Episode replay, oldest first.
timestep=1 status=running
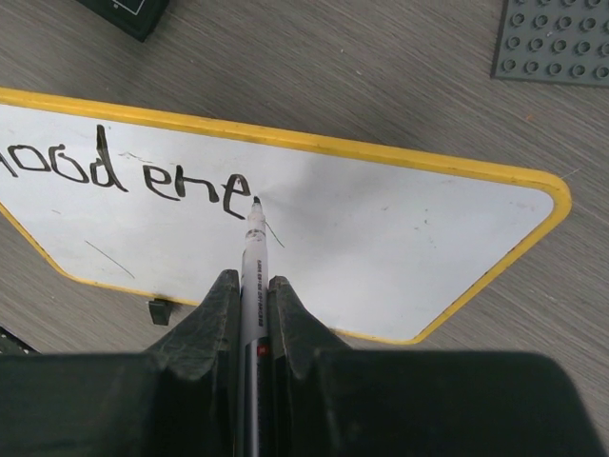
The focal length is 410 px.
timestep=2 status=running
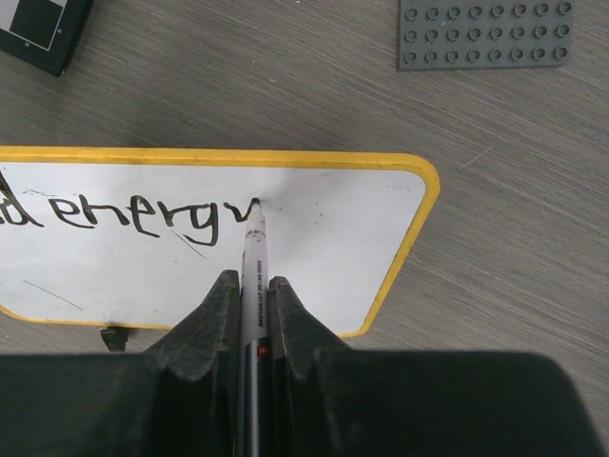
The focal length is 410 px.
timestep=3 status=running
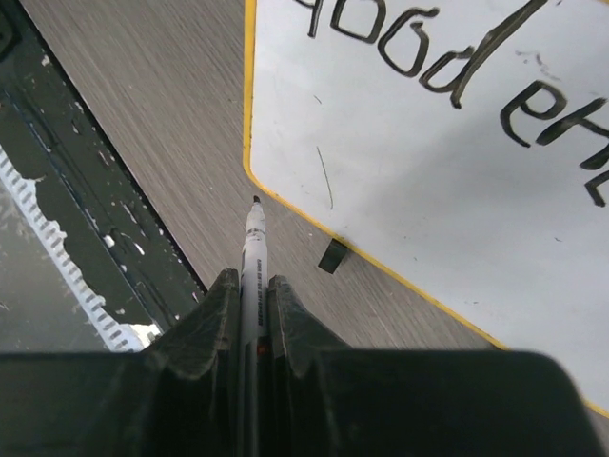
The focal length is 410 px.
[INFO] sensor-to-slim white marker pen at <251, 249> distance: 6.1 in
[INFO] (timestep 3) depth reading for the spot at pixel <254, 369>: 3.9 in
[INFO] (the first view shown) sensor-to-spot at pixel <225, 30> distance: 13.0 in
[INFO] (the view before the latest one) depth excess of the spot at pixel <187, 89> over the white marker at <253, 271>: 7.8 in
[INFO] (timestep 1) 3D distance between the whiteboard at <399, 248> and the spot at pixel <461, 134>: 6.5 in
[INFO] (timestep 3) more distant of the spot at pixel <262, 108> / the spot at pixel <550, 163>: the spot at pixel <262, 108>
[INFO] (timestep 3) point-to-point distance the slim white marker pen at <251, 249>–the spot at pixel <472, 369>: 4.9 in
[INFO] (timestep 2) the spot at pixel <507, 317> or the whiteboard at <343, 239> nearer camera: the whiteboard at <343, 239>
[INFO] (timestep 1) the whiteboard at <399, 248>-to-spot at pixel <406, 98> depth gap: 4.7 in
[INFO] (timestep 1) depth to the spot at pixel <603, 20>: 12.5 in
